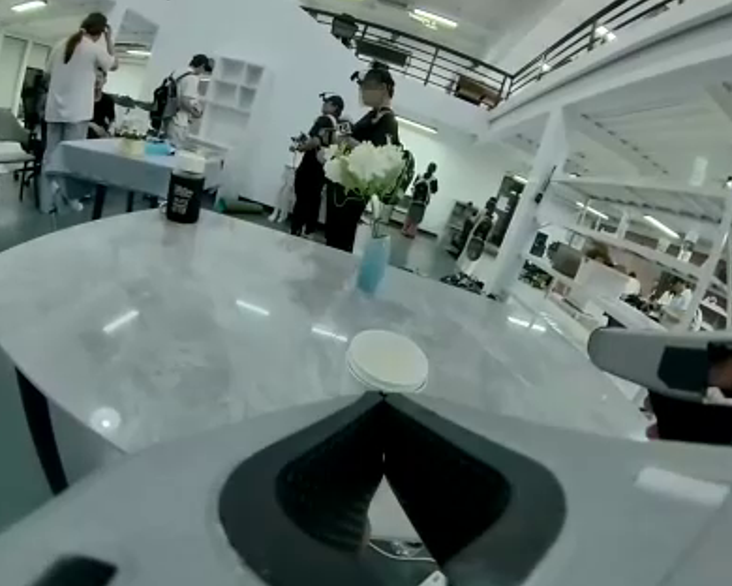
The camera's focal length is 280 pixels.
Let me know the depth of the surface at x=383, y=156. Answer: Roughly 48.0 centimetres.
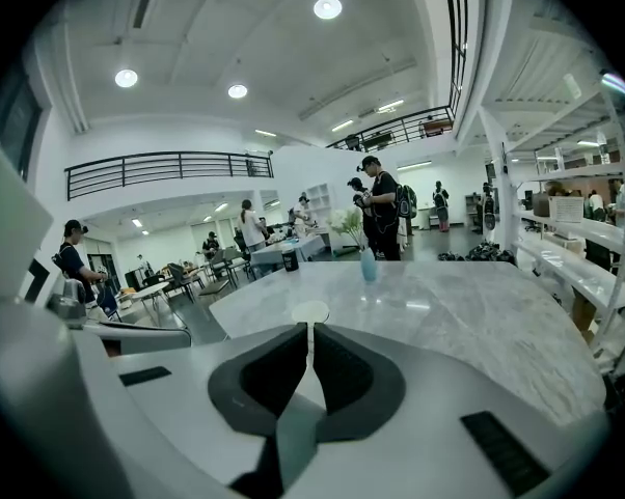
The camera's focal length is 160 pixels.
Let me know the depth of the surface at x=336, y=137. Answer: Roughly 535.0 centimetres.
